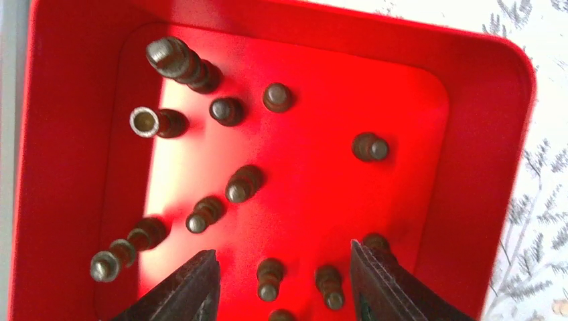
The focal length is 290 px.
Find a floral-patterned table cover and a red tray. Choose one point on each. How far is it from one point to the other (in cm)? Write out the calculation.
Floral-patterned table cover: at (527, 291), depth ≈ 17.2 cm
Red tray: at (429, 85), depth ≈ 15.6 cm
Difference in the image plane ≈ 13.8 cm
Depth difference = 17.2 - 15.6 = 1.6 cm
Straight-line distance = sqrt(difference in the image plane^2 + depth difference^2) = sqrt(13.8^2 + 1.6^2) = 13.9 cm
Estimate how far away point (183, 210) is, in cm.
16.4
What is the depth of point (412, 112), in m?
0.16
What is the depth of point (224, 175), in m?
0.16
